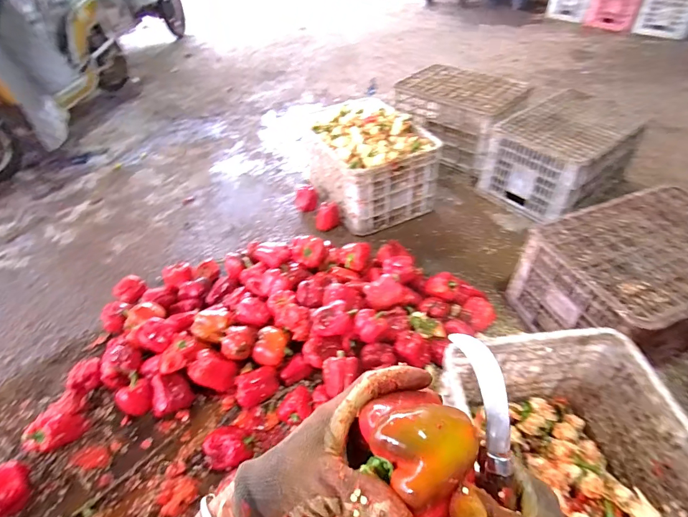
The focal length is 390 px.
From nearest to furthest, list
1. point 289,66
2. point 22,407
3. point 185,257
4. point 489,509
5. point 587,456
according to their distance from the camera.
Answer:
point 489,509 → point 587,456 → point 22,407 → point 185,257 → point 289,66

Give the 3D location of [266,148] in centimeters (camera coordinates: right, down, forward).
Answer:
(-36.3, -51.7, 183.5)

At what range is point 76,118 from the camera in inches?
79.53

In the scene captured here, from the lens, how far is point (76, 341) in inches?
42.21

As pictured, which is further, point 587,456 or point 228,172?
point 228,172

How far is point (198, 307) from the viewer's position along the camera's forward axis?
1109mm

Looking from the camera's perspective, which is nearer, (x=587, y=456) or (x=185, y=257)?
(x=587, y=456)

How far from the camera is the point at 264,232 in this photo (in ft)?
4.677

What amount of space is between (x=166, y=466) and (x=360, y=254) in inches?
27.64

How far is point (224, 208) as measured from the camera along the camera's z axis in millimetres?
1536

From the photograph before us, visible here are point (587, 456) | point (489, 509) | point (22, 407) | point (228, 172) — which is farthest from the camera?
point (228, 172)

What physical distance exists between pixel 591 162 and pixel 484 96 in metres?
0.495

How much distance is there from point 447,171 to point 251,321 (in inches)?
41.84

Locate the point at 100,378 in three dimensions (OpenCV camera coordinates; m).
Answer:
(-0.572, 0.281, 0.918)

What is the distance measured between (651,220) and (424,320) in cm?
61.9

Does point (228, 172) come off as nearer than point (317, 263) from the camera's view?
No

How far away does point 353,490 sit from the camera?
25.3cm

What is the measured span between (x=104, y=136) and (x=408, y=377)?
7.059ft

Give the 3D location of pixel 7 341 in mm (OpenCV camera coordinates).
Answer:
(-954, 235, 1108)

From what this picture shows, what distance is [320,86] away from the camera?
7.725ft

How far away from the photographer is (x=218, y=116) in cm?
212.4

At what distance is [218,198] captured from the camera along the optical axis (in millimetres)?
1583

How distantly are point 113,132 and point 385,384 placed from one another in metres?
2.145
